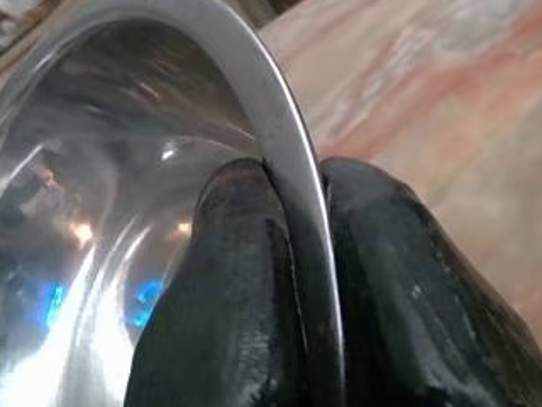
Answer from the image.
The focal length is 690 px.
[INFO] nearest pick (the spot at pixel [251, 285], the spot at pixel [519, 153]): The spot at pixel [251, 285].
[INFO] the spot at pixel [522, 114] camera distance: 39.3 cm.
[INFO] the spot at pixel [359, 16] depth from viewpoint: 67.5 cm.
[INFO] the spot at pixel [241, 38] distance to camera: 9.9 cm.
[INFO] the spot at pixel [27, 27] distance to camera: 105.1 cm.
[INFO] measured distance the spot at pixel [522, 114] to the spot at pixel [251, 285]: 36.2 cm.
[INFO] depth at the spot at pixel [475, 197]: 36.7 cm.
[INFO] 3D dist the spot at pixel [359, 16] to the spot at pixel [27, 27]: 61.6 cm.
